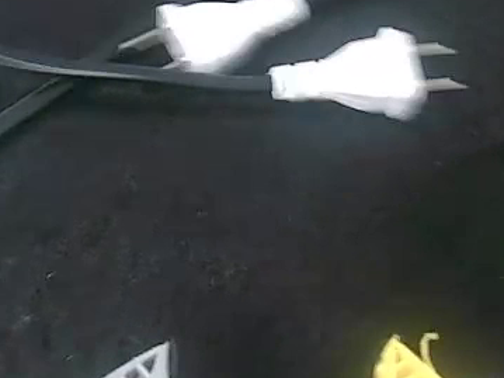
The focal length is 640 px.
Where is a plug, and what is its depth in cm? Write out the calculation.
Pixel: (375, 75)
Edges: (362, 110), (374, 35)
Span in pixels = sqrt((374 - 362)**2 + (110 - 35)**2) = 76 px
True span ~ 2.1 cm
Distance from the camera = focal length * true span / span in pixels = 640 * 2.1 / 76 = 17.7 cm
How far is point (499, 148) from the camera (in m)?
0.187
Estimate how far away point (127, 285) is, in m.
0.166
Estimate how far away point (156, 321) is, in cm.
16.4
